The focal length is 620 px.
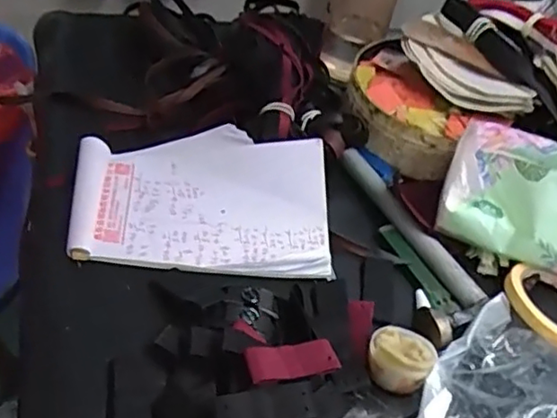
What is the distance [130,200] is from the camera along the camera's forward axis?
54.2 centimetres

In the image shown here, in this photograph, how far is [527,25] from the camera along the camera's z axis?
2.210ft

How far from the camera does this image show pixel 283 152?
57.1cm

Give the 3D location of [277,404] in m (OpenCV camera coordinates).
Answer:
(-0.001, 0.128, 0.397)

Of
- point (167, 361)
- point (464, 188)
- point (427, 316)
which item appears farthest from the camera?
point (464, 188)

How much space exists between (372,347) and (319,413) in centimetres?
7.5

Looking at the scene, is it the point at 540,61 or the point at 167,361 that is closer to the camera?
the point at 167,361

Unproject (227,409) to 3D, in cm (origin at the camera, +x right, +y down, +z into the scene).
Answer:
(-3.3, 12.9, 39.0)

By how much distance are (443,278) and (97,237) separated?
291mm

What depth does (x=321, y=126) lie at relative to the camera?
630 millimetres

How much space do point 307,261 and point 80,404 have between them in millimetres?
213

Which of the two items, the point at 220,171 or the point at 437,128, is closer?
the point at 220,171

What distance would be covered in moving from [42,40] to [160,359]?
1.594ft

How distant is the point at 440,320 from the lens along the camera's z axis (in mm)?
473

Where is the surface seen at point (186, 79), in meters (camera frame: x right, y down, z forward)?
(-0.098, -0.135, 0.666)

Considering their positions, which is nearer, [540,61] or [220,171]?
[220,171]

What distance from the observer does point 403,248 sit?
558 millimetres

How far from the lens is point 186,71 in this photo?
0.675 meters

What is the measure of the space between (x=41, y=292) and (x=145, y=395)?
5.89 inches

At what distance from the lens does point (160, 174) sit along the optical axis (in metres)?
0.573

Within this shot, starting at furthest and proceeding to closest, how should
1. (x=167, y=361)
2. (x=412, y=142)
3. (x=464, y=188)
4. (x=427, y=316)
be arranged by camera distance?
1. (x=412, y=142)
2. (x=464, y=188)
3. (x=427, y=316)
4. (x=167, y=361)

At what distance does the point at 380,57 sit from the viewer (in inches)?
27.93

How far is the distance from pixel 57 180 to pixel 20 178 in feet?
1.005
